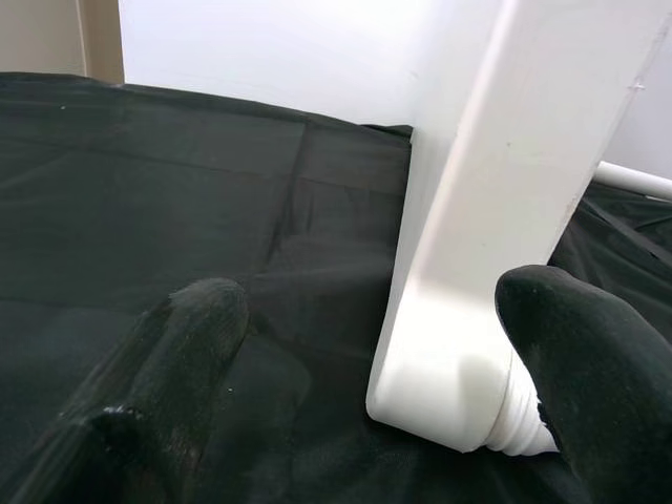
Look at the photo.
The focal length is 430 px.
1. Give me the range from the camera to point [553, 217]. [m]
About 0.135 m from the camera.
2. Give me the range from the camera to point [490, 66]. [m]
About 0.120 m from the camera.
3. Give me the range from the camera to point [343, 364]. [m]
About 0.216 m from the camera.
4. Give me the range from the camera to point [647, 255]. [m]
About 0.408 m from the camera.
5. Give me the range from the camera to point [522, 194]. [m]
About 0.134 m from the camera.
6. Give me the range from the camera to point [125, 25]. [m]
About 0.587 m from the camera.
